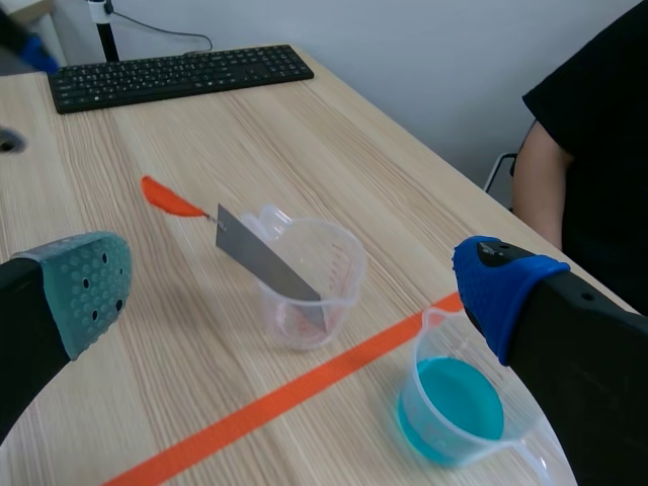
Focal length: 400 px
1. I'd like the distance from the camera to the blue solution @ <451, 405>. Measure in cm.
roughly 31.8 centimeters
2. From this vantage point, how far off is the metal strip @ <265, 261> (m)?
roughly 0.322 meters
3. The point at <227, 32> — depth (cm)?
roughly 82.3 centimeters
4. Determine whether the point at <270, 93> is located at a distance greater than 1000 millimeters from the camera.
no
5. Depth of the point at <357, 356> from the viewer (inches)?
roughly 14.1 inches
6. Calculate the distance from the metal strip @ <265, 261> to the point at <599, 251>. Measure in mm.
roughly 540 millimeters
